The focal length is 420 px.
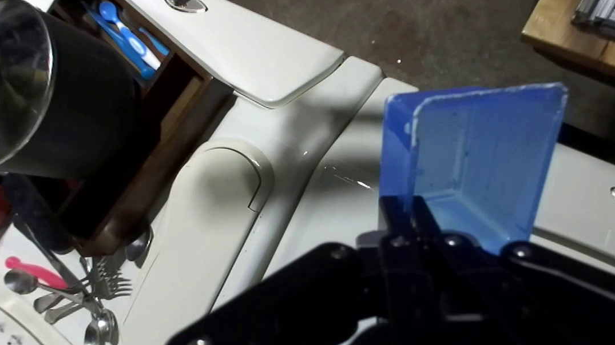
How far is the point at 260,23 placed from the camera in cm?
64.5

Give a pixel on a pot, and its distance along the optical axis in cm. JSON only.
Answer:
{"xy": [72, 98], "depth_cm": 45.1}

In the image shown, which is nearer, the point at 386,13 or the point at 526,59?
the point at 526,59

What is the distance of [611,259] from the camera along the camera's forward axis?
395mm

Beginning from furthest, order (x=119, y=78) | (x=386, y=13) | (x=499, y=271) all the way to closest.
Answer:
(x=386, y=13) → (x=119, y=78) → (x=499, y=271)

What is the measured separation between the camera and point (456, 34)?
1341mm

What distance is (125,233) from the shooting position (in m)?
0.57

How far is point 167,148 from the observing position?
533 mm

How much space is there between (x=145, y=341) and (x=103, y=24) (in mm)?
443

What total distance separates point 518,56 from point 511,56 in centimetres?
2.1

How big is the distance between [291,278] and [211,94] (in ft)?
1.49

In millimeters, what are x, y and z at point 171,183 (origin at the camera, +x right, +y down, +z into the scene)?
(-181, 14, 573)

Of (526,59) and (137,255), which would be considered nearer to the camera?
(137,255)

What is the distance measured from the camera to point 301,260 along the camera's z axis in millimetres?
119

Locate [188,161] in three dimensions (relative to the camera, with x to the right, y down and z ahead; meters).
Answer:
(-0.152, -0.014, 0.547)

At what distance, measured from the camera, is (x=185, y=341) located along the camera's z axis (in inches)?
3.50

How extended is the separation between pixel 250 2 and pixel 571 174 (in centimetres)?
147.6

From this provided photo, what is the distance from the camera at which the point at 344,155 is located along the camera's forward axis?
496 mm
